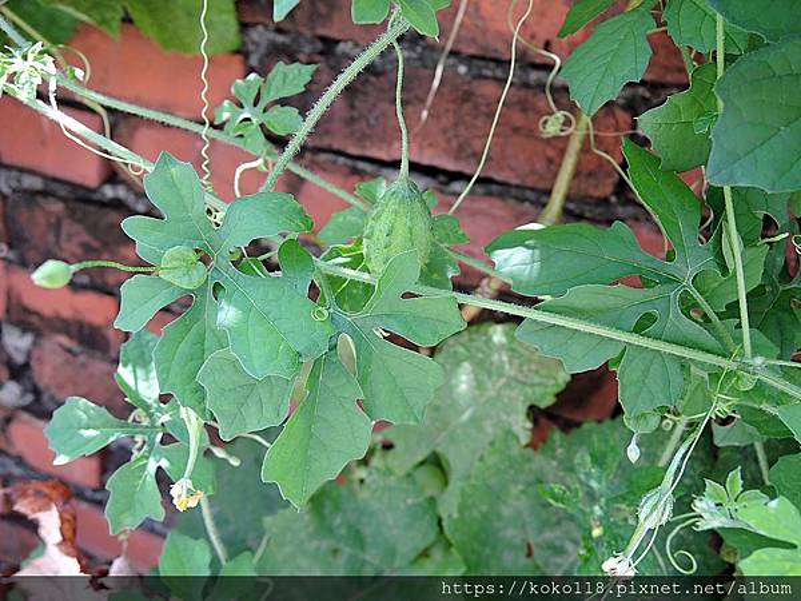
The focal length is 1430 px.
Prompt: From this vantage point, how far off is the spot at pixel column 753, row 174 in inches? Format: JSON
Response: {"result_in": 20.6}

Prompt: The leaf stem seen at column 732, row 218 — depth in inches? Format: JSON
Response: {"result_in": 24.2}

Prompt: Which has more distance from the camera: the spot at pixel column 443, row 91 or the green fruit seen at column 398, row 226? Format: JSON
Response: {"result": "spot at pixel column 443, row 91"}

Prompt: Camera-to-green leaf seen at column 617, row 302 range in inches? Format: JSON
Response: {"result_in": 24.3}

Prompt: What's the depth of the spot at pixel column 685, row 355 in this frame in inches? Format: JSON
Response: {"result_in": 24.0}

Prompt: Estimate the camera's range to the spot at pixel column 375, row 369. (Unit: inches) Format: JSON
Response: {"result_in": 24.1}

